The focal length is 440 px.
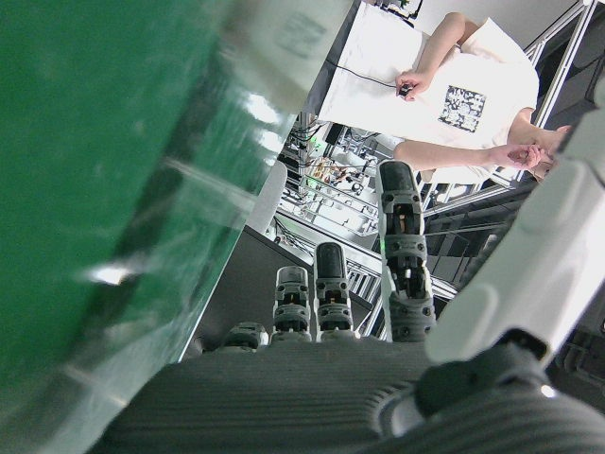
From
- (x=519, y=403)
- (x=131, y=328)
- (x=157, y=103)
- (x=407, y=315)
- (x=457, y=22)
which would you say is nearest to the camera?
(x=519, y=403)

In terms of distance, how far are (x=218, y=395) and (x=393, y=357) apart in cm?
3.7

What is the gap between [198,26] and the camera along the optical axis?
3.45 inches

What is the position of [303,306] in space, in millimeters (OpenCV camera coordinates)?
(0, 38, 218)

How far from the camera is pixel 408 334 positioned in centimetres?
17.9

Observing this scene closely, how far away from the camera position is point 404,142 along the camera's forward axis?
140.5 centimetres

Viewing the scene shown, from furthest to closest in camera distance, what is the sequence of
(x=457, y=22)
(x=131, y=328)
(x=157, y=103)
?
(x=457, y=22), (x=131, y=328), (x=157, y=103)

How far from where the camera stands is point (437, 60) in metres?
1.210

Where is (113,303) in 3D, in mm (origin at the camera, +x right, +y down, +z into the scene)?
(-49, 19, 113)

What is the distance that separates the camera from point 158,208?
0.373 ft

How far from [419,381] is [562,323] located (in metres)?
0.025

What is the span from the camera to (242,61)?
0.125 metres

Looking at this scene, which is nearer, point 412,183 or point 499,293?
point 499,293

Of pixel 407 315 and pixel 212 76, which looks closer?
pixel 212 76

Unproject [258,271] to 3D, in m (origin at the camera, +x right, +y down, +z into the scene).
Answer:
(-0.052, 0.048, 0.501)

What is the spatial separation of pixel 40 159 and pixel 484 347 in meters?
0.073

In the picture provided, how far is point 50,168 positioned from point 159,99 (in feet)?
0.097

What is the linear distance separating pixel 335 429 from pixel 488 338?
0.098 feet

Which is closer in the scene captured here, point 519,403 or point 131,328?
point 519,403

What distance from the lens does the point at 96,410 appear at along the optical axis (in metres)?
0.137

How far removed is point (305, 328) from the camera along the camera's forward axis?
20.9 cm

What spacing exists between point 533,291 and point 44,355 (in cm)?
9.2

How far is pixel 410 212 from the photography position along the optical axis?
0.200 meters
